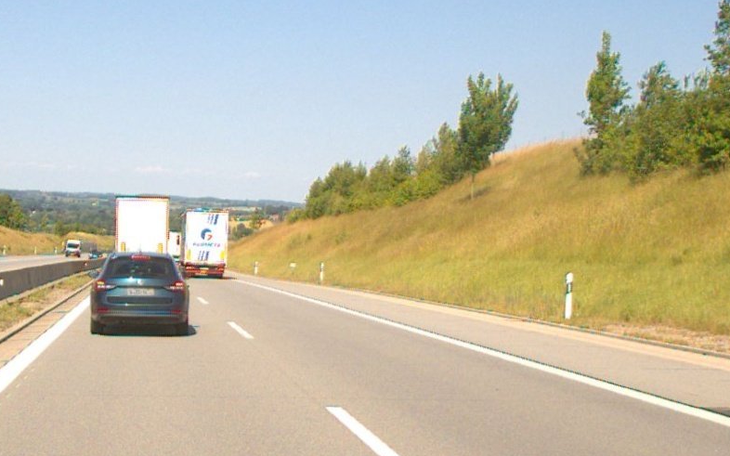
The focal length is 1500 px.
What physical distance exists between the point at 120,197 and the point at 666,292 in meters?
40.4

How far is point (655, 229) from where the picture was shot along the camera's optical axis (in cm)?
4308

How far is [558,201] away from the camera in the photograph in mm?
64758

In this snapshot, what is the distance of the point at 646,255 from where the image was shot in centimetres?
4178

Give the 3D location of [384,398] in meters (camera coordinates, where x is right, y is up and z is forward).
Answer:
(0.20, -1.71, 15.87)

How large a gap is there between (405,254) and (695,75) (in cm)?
2244

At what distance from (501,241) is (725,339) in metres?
30.7

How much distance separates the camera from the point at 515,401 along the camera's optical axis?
16.1m

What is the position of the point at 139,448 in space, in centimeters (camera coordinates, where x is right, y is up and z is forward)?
(-175, -164, 1154)

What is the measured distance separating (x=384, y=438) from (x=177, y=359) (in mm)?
8790

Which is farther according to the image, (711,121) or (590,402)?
(711,121)

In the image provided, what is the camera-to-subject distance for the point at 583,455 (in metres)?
11.9

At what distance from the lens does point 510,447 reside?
40.1ft

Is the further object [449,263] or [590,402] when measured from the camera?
[449,263]

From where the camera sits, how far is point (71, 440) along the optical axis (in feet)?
38.6

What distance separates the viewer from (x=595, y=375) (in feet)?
65.1

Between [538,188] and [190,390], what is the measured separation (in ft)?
203

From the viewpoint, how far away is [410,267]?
228 ft

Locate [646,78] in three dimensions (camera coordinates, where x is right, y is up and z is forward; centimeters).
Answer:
(1315, 671, 7285)

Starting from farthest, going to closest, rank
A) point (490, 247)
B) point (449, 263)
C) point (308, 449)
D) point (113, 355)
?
point (449, 263) > point (490, 247) > point (113, 355) > point (308, 449)

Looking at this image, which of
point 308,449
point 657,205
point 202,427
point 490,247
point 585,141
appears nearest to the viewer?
point 308,449

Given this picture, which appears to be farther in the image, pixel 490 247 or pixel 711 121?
pixel 490 247

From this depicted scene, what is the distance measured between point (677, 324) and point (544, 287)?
13.0 metres
